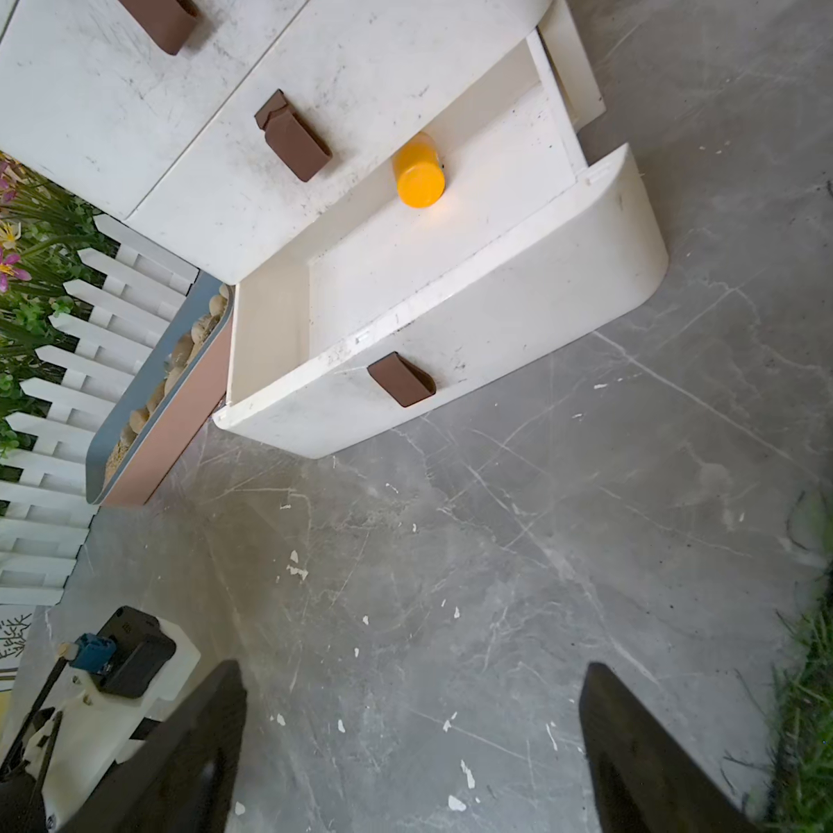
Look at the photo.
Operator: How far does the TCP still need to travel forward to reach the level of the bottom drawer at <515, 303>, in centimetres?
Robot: 15.6 cm
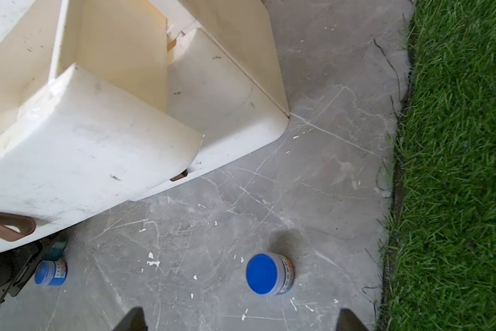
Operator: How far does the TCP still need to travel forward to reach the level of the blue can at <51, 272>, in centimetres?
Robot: 25.3 cm
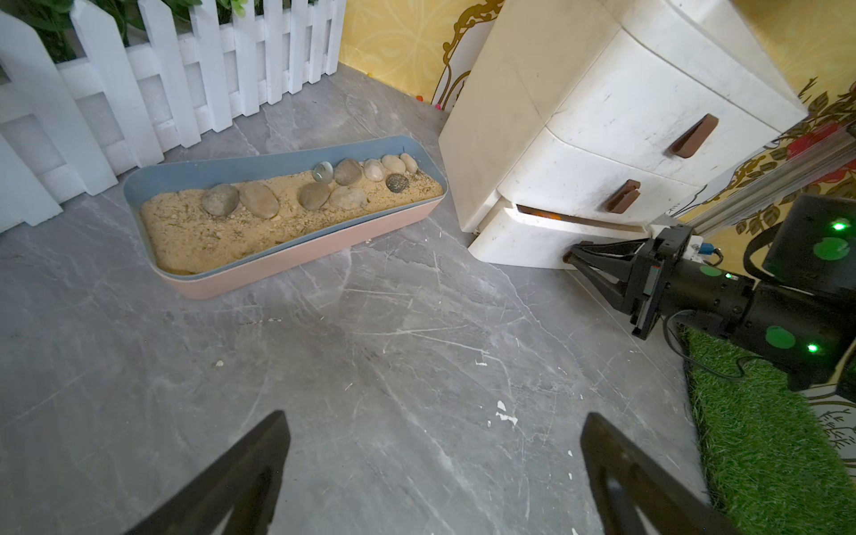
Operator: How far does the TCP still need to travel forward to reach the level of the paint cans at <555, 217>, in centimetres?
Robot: 27.2 cm
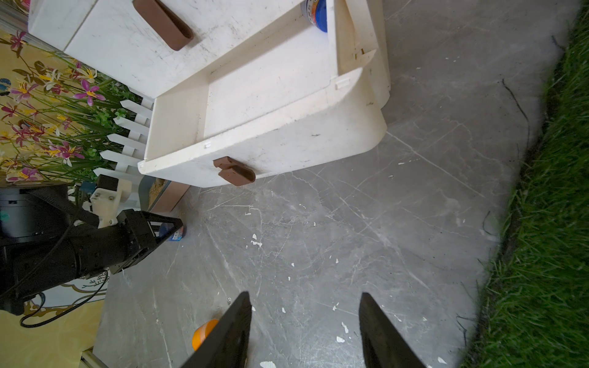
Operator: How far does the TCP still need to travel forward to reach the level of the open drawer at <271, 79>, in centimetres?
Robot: 22.0 cm
